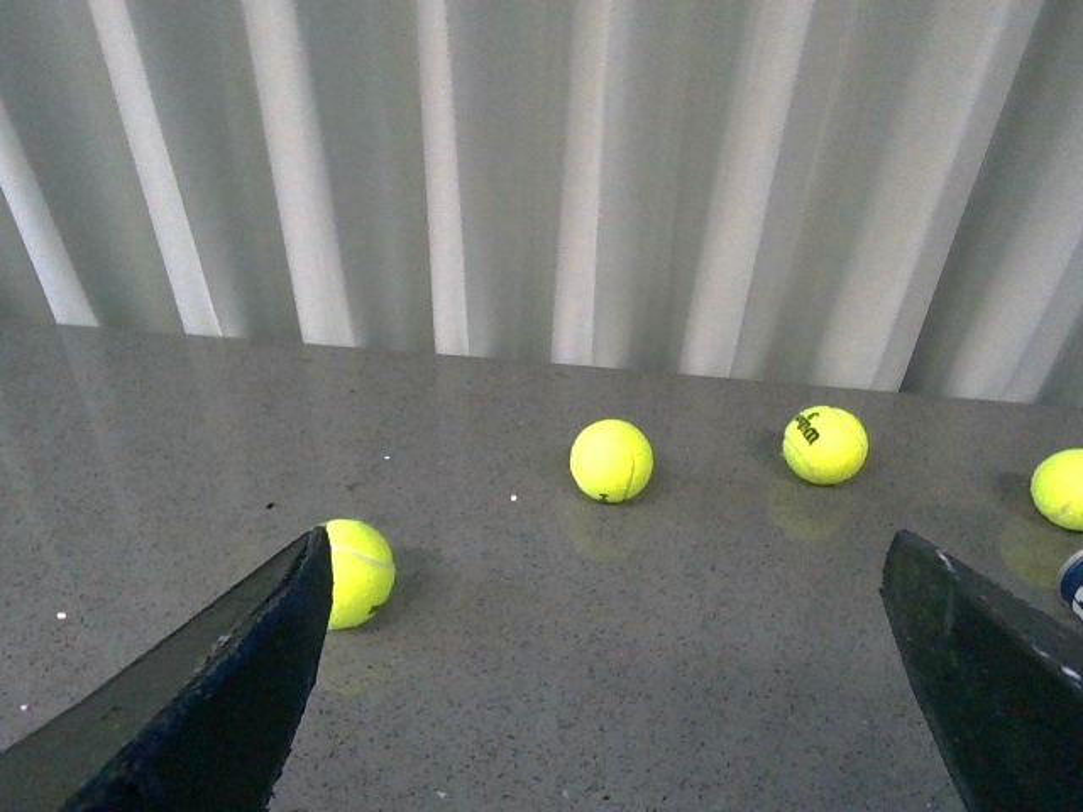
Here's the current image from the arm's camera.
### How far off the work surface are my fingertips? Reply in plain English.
The fingertips are 276 millimeters off the work surface.

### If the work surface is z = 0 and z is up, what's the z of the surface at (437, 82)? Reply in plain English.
Relative to the work surface, the height of the surface at (437, 82) is 284 millimeters.

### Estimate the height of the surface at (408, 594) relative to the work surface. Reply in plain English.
Measured up from the work surface, the surface at (408, 594) is at 0 millimeters.

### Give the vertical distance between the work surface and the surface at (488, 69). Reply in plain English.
Relative to the work surface, the height of the surface at (488, 69) is 297 millimeters.

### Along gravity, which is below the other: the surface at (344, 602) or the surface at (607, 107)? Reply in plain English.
The one that's lower is the surface at (344, 602).

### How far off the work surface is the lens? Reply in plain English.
The lens's height over the work surface is 346 millimeters.

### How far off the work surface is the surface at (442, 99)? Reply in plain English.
Relative to the work surface, the height of the surface at (442, 99) is 270 millimeters.

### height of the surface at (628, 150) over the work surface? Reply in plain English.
Relative to the work surface, the height of the surface at (628, 150) is 236 millimeters.

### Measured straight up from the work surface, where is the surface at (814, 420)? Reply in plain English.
The surface at (814, 420) is 55 millimeters above the work surface.

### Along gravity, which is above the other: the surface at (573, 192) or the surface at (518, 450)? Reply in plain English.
The one that's higher is the surface at (573, 192).

